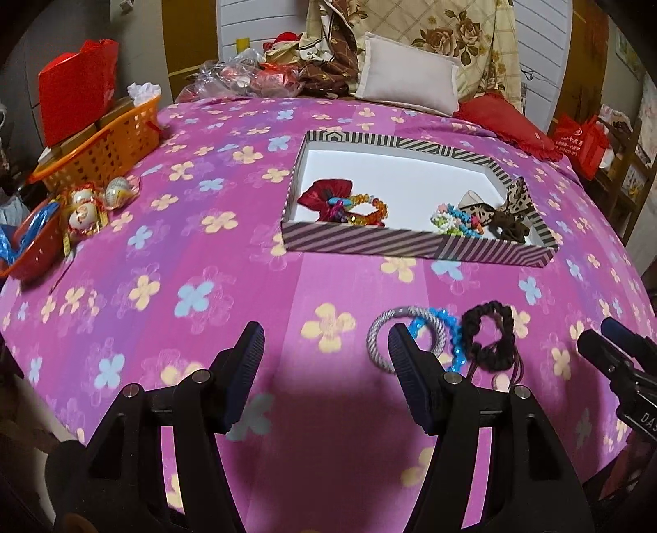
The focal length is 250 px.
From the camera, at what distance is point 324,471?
4.82 inches

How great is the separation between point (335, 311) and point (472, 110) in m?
0.926

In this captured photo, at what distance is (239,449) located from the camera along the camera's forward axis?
5.06 inches

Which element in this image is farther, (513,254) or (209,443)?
(513,254)

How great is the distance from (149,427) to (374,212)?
0.254m

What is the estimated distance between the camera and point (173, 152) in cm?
40.1

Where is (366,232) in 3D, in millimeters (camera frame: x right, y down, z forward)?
(36, -31, 212)

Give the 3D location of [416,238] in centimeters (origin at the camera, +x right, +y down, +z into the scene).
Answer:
(8.1, -2.7, 21.4)

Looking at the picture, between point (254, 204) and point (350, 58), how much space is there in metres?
0.870

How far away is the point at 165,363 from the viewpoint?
0.161m

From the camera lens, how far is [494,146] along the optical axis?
51.1 centimetres

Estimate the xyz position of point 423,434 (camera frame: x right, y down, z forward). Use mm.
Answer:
(68, 114, 137)

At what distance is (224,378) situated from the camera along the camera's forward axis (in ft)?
0.253

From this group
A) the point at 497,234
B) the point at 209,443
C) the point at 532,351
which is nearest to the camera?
the point at 209,443

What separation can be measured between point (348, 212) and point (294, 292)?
10.3 cm

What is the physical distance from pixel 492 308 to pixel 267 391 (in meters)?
0.195

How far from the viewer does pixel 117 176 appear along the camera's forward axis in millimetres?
341

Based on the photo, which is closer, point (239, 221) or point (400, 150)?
point (239, 221)

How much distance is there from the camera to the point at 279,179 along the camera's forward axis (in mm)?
320

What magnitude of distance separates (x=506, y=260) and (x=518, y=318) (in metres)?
0.070

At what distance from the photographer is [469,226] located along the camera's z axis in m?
0.255

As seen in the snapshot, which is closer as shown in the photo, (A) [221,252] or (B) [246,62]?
(A) [221,252]

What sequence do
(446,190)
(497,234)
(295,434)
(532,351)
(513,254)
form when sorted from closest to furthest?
(295,434), (532,351), (513,254), (497,234), (446,190)
